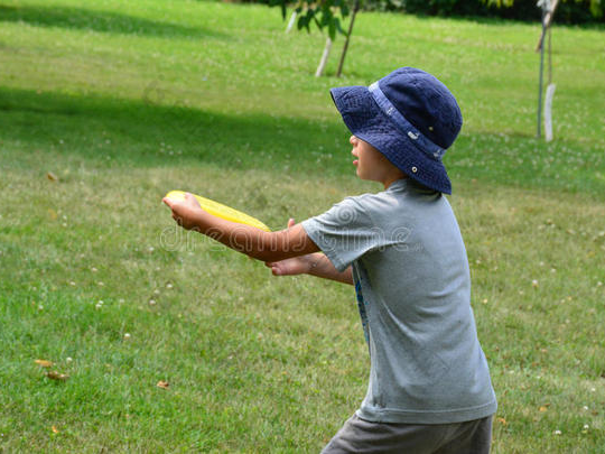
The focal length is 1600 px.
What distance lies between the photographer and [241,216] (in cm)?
540

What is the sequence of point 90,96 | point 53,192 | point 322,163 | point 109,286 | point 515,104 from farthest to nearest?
point 515,104, point 90,96, point 322,163, point 53,192, point 109,286

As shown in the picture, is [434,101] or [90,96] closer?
[434,101]

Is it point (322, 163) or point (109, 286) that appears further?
point (322, 163)

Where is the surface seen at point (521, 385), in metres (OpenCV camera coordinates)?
(1.34, 0.96, 9.79)

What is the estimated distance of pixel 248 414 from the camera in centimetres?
835

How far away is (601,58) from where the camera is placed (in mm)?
58672

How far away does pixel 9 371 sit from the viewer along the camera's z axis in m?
8.29

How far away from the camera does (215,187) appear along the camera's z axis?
705 inches

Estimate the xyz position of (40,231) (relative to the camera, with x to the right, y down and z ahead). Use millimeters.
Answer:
(-2172, 37, 13282)

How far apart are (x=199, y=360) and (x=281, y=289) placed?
9.19 ft

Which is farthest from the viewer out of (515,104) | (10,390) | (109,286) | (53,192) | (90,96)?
(515,104)

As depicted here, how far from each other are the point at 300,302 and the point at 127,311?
5.87 feet

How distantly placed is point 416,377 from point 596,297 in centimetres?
859

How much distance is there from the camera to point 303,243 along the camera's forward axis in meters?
4.93

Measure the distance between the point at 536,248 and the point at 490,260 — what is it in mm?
1207

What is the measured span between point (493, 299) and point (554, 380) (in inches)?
107

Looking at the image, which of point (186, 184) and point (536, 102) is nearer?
point (186, 184)

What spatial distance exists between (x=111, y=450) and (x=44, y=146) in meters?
13.3

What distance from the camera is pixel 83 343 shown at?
9280 mm

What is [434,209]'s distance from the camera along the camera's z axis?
5.06 metres

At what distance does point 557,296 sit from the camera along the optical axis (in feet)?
42.9

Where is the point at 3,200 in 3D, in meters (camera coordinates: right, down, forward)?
(-2.77, -0.25, 14.82)
